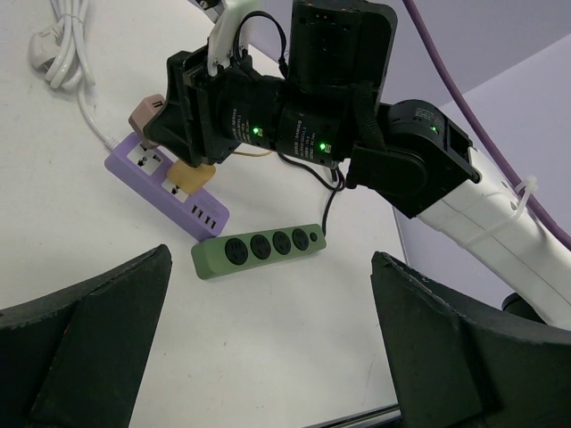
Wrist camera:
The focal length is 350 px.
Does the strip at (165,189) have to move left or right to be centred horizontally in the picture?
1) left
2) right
2)
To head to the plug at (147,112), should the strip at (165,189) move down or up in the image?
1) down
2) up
2)
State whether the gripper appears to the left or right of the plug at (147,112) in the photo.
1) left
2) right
2)
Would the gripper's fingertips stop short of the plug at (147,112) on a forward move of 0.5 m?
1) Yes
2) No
2)
